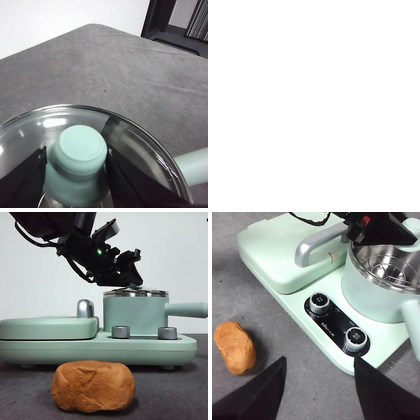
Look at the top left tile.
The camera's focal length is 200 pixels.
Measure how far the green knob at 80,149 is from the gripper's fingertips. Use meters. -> Around 0.016m, I'd say.
